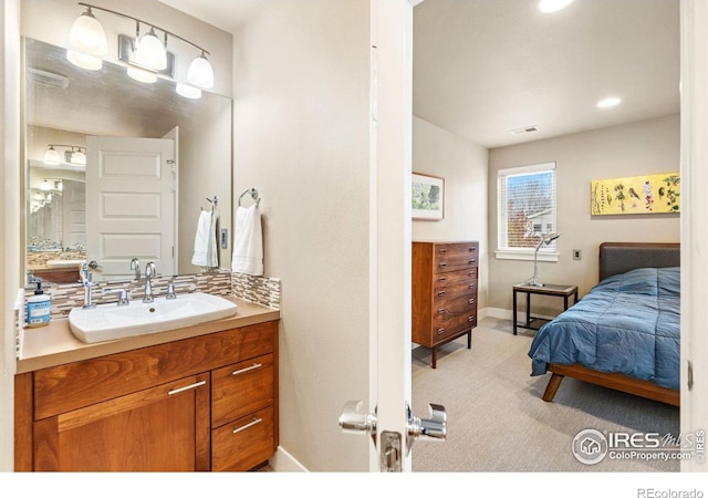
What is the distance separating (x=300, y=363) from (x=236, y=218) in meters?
0.92

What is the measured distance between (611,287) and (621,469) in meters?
1.99

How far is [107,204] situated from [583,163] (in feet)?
15.1

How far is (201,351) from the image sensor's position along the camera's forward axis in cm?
136

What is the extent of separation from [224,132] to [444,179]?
8.29 ft

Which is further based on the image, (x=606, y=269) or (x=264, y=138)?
(x=606, y=269)

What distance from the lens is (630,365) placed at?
1.92m

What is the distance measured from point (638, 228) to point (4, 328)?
4.75 m

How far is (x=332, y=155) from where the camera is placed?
1344mm

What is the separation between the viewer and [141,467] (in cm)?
123

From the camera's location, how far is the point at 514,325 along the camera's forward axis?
3748 mm

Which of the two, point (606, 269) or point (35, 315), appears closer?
point (35, 315)

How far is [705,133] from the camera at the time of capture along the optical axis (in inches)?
25.3

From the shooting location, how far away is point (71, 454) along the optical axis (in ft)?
3.60

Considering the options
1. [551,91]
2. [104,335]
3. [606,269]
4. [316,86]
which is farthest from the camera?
[606,269]

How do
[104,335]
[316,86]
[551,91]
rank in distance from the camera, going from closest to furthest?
1. [104,335]
2. [316,86]
3. [551,91]

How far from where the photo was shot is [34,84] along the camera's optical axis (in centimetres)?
139

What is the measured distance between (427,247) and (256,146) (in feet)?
5.55

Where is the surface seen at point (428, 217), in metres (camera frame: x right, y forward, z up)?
(0.81, 3.39, 0.34)

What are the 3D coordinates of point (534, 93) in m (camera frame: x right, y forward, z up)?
(1.54, 2.67, 1.32)

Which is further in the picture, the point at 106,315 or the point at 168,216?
the point at 168,216

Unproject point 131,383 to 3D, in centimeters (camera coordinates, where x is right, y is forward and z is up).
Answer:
(-85, 120, -51)

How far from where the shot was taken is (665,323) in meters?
1.95
